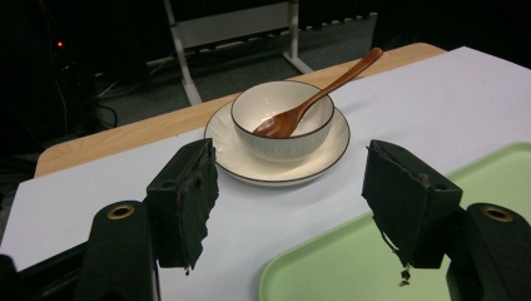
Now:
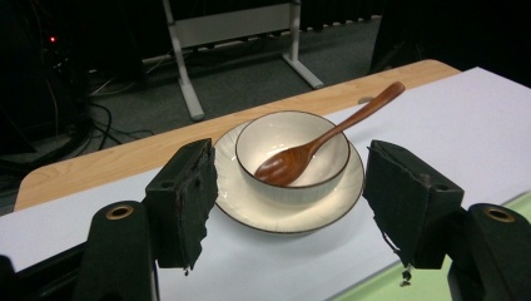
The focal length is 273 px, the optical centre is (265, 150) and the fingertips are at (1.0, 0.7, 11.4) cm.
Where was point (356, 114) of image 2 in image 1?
[340, 79]
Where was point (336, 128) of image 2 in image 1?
[322, 92]
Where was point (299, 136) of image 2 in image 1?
[289, 102]
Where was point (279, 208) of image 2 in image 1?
[272, 164]
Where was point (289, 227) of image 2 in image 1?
[282, 178]
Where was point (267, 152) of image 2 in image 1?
[261, 119]
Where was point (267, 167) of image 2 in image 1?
[261, 129]
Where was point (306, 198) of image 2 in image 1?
[295, 150]
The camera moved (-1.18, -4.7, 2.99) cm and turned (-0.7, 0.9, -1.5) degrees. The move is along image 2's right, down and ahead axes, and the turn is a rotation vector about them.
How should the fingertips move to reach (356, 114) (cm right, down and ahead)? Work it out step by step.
Same point in image 1: (340, 79)
Lens distortion: small
With the camera's turn undone = (340, 79) rotated by (0.7, -0.9, 1.5) degrees = (338, 78)
Parallax in y = 78 - 114 = -36 px
Pixels from centre = 78 - 150 = -72 px
Depth = (focal length * move down - pixels from centre * move ahead) / parallax = (273 * (-4.7) - (-72) * 2.99) / (-36) = (-1283.1 - (-215.28)) / (-36) = -1067.82 / (-36) = 29.7 cm
Right of the camera = (x - centre x) * depth / focal length = (356 - 265) * 29.7 / 273 = 9.9 cm
Down from the camera = (y - centre y) * depth / focal length = (114 - 150) * 29.7 / 273 = -3.9 cm
Offset = (right, down, depth) - fingertips = (9.9, -3.9, 29.7) - (1.0, 0.7, 11.4) = (8.9, -4.6, 18.3) cm
Between the fingers? no
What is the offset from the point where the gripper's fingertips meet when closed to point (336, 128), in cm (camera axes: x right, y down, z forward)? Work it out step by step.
Same point in image 1: (322, 92)
Lens distortion: small
With the camera's turn undone = (322, 92) rotated by (0.7, -0.9, 1.5) degrees = (319, 90)
Parallax in y = 90 - 128 = -38 px
Pixels from centre = 90 - 150 = -60 px
Depth = (focal length * move down - pixels from centre * move ahead) / parallax = (273 * (-4.7) - (-60) * 2.99) / (-38) = (-1283.1 - (-179.4)) / (-38) = -1103.7 / (-38) = 29.0 cm
Right of the camera = (x - centre x) * depth / focal length = (336 - 265) * 29.0 / 273 = 7.5 cm
Down from the camera = (y - centre y) * depth / focal length = (128 - 150) * 29.0 / 273 = -2.3 cm
Offset = (right, down, depth) - fingertips = (7.5, -2.3, 29.0) - (1.0, 0.7, 11.4) = (6.5, -3.0, 17.6) cm
Between the fingers? no
